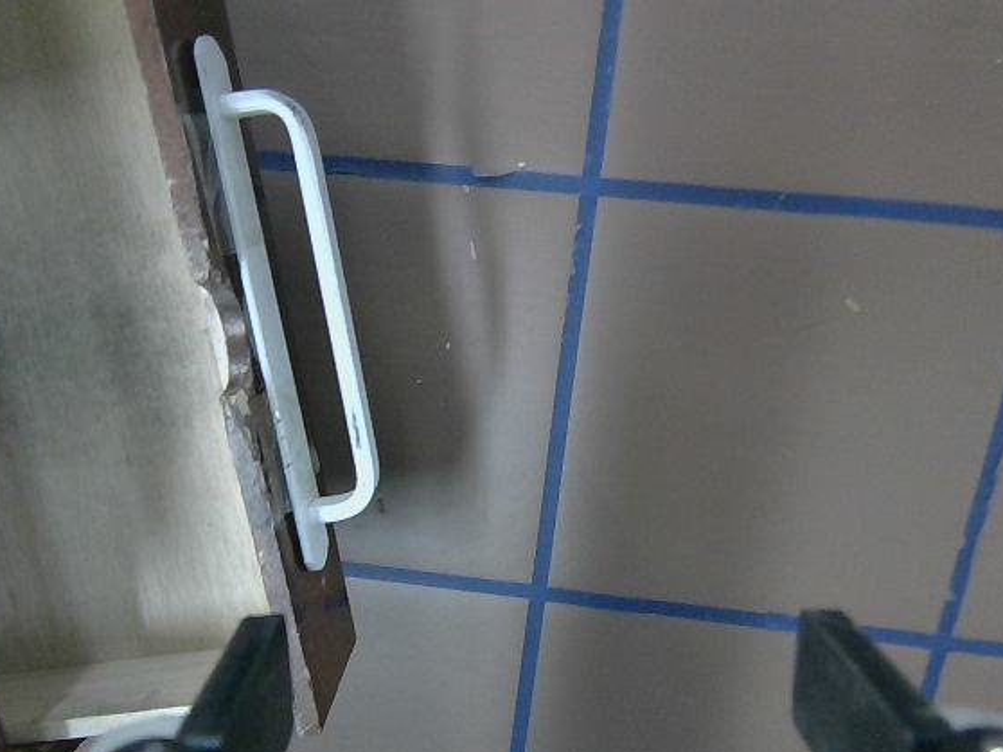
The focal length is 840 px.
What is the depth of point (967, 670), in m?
0.495
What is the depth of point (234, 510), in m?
0.383
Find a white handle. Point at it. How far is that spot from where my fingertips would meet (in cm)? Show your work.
Where the fingertips would meet: pixel (540, 633), depth ≈ 15.9 cm
White handle: pixel (227, 107), depth ≈ 30.1 cm
Forward = object depth - fingertip depth = 30.1 - 15.9 = 14.2 cm
Right of the fingertips ≈ -10.2 cm
Down from the fingertips ≈ -15.4 cm
Total distance = sqrt(forward^2 + right^2 + down^2) = sqrt(14.2^2 + (-10.2)^2 + (-15.4)^2) = 23.3 cm
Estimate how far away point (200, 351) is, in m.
0.365
